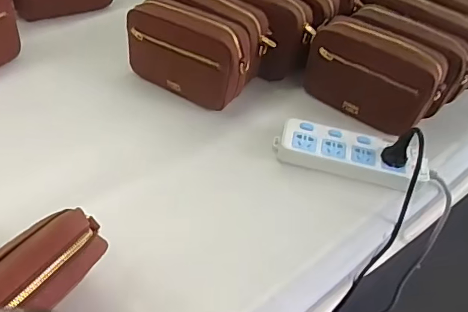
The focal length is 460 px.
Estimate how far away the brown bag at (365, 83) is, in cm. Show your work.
Opposite edges: (311, 42), (433, 104)
Physical size ≈ 20.5 cm
Apparent size = √((433 - 311)² + (104 - 42)²) = 137 px
Distance = focal length × physical size / apparent size = 460 × 20.5 / 137 = 68.8 cm
